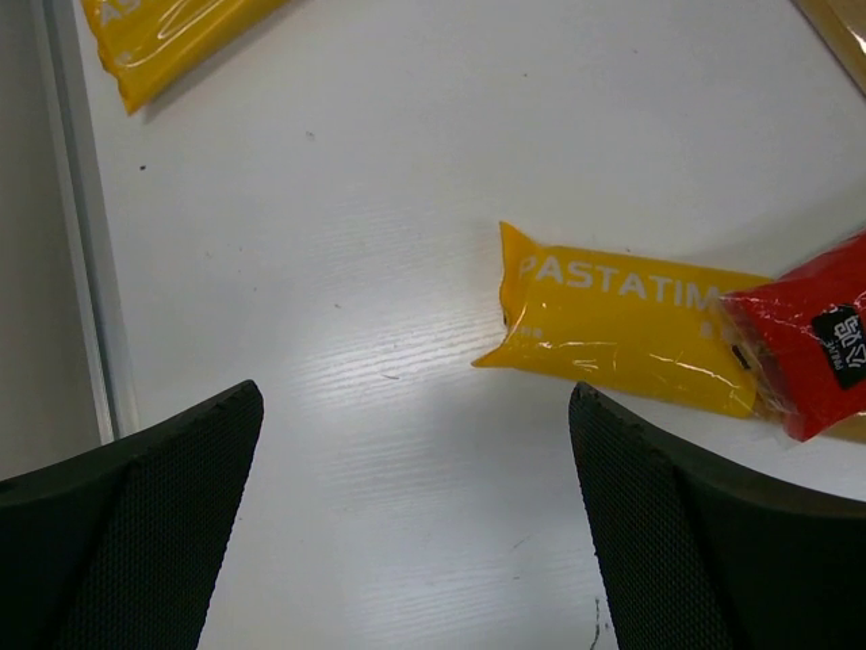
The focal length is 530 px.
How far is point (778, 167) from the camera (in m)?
0.31
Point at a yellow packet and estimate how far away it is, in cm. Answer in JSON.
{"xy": [614, 321], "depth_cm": 28.8}
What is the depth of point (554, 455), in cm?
31.9
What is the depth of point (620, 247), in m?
0.32
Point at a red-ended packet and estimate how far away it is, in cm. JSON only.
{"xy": [799, 324], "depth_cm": 25.3}
